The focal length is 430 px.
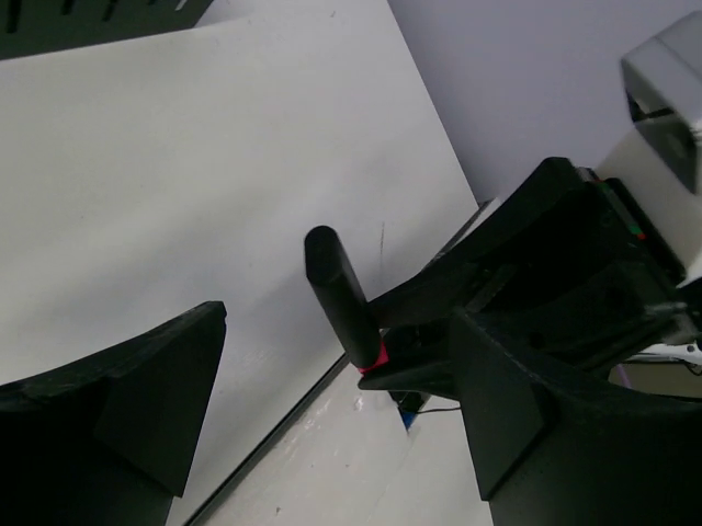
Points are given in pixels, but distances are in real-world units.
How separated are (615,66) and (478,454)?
1.923 feet

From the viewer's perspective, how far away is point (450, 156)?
65.6 centimetres

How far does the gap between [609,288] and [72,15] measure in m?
0.356

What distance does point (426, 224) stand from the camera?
59.2cm

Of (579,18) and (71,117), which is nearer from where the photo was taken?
(71,117)

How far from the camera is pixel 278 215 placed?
16.96 inches

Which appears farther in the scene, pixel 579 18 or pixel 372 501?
pixel 579 18

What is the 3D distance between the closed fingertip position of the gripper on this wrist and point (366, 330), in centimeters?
3.5

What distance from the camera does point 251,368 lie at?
1.279 ft

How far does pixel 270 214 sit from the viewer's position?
1.395 feet

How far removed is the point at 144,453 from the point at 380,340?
113 millimetres

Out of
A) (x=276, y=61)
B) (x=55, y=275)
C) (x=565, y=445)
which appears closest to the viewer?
(x=565, y=445)

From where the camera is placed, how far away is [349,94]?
523mm

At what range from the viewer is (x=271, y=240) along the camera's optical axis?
42.2cm

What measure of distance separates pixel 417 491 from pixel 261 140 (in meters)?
0.436

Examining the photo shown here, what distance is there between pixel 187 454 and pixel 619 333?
146mm

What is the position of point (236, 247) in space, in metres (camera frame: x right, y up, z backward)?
(-0.105, 0.018, -0.396)

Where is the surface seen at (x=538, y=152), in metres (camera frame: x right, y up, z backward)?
(0.277, 0.170, -0.635)

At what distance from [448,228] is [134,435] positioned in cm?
57.4

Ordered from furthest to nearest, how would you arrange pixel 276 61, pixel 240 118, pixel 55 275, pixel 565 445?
pixel 276 61 > pixel 240 118 > pixel 55 275 > pixel 565 445

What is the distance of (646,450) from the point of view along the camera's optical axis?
0.051 metres

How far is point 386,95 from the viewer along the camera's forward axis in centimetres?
57.2

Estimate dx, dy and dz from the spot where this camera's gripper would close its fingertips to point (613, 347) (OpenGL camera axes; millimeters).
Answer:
(104, -13, -9)

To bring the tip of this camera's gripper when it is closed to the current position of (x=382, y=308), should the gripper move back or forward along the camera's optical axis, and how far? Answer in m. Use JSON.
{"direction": "forward", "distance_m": 0.053}

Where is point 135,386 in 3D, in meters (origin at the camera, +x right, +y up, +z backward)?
(-0.046, -0.026, -0.091)

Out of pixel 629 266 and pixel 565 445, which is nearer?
pixel 565 445

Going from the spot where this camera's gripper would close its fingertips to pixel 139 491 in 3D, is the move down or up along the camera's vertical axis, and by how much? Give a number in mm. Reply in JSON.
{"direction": "down", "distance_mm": 33}
